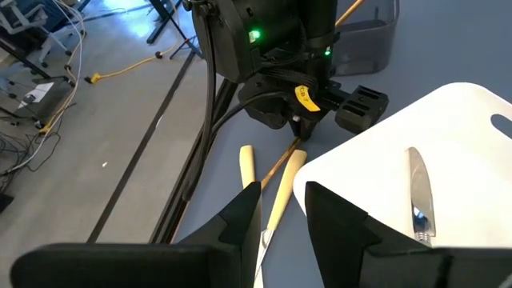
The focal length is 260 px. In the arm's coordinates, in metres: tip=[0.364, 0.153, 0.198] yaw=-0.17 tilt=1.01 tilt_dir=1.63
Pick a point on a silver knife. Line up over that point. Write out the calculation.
Silver knife: at (418, 192)
Where the gripper would land: (337, 274)
Gap right in the image ≈ 0.096 m
Gap up in the image ≈ 0.069 m
Image right, in the arm's axes = (cos(yaw), sin(yaw)) = (cos(-0.17), sin(-0.17)) = (0.986, -0.169)
Image up, in the arm's axes = (-sin(yaw), cos(yaw)) = (0.169, 0.986)
Move = gap right × image right + gap up × image up = 0.096 × (0.986, -0.169) + 0.069 × (0.169, 0.986) = (0.106, 0.052) m
Target = tip + move = (0.364, 0.153) + (0.106, 0.052) = (0.470, 0.205) m
Distance to move = √(0.106² + 0.052²) = 0.118 m
Lined up before moving (within 0.02 m)? 0.118 ≥ 0.02, so no
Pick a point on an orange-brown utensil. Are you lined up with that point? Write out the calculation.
Orange-brown utensil: at (348, 12)
Where the gripper would land: (337, 274)
Gap right in the image ≈ 0.084 m
Gap up in the image ≈ 0.340 m
Image right, in the arm's axes = (cos(yaw), sin(yaw)) = (cos(-0.17), sin(-0.17)) = (0.986, -0.169)
Image up, in the arm's axes = (-sin(yaw), cos(yaw)) = (0.169, 0.986)
Move = gap right × image right + gap up × image up = 0.084 × (0.986, -0.169) + 0.340 × (0.169, 0.986) = (0.140, 0.321) m
Target = tip + move = (0.364, 0.153) + (0.140, 0.321) = (0.504, 0.474) m
Distance to move = √(0.140² + 0.321²) = 0.350 m
Lined up (within 0.02 m)? 0.350 ≥ 0.02, so no
